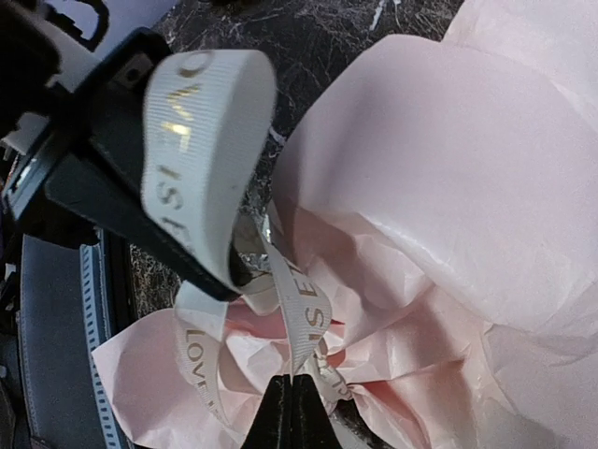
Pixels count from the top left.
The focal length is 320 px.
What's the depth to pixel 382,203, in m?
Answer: approximately 0.095 metres
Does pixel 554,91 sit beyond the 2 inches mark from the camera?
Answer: yes
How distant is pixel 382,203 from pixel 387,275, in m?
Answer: approximately 0.034 metres
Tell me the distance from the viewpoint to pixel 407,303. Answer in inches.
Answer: approximately 4.5 inches
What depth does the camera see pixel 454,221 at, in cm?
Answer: approximately 8.2 centimetres
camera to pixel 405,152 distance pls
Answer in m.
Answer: approximately 0.097 metres
